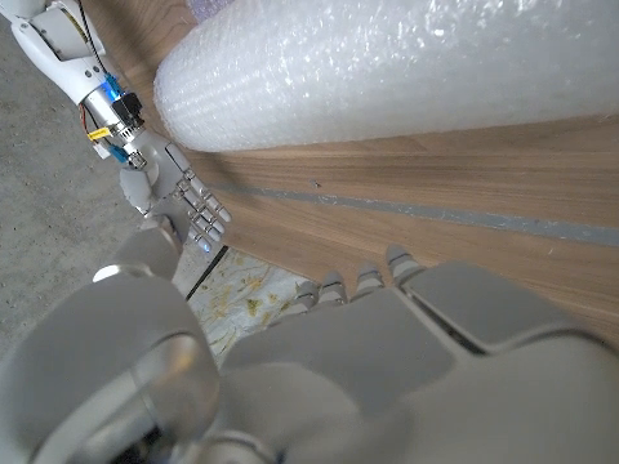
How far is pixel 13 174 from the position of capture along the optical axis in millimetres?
610

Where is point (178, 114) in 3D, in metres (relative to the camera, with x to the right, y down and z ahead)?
(-0.160, -0.132, 0.334)

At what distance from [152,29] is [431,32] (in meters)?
0.455

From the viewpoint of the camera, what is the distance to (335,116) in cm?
22.5

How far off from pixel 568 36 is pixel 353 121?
11.4 cm

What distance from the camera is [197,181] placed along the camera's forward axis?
0.475 metres

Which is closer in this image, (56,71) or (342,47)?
(342,47)

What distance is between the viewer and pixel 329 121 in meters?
0.233

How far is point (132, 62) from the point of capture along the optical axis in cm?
52.7

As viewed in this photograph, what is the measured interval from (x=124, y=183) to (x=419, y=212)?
0.408 metres

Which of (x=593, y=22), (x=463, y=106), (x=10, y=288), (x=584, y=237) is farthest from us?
(x=10, y=288)

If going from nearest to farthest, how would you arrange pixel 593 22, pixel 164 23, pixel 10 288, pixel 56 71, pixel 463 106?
pixel 593 22 < pixel 463 106 < pixel 56 71 < pixel 164 23 < pixel 10 288

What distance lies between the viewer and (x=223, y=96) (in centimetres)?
27.1

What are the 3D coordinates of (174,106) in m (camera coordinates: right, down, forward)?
(-0.163, -0.139, 0.330)

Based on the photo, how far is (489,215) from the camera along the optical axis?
1.069 ft

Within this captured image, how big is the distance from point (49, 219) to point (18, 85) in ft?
0.962

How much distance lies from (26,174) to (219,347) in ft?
2.020

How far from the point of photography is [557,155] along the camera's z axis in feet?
0.842

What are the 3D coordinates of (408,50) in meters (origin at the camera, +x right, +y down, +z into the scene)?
(0.053, -0.092, 0.170)

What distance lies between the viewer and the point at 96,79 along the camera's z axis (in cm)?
35.7

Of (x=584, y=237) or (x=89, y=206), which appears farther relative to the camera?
(x=89, y=206)

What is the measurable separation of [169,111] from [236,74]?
0.146 m

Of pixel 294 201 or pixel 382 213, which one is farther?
pixel 294 201
